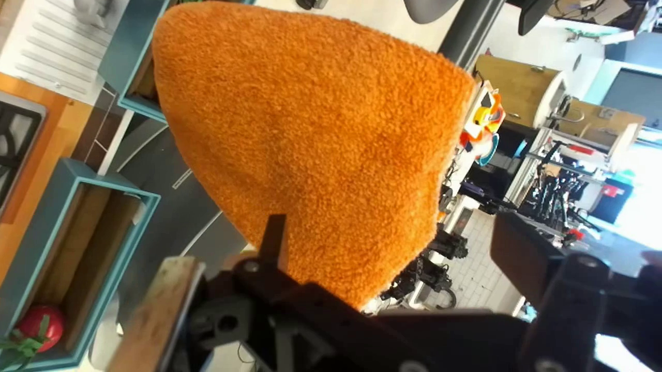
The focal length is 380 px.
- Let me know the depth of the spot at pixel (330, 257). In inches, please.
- 8.3in from the camera.
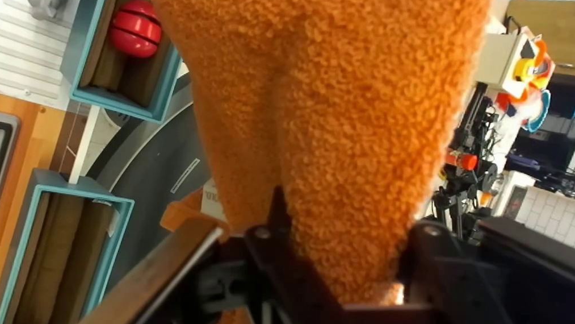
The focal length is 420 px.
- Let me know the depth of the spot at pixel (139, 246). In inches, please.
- 24.2in from the camera.
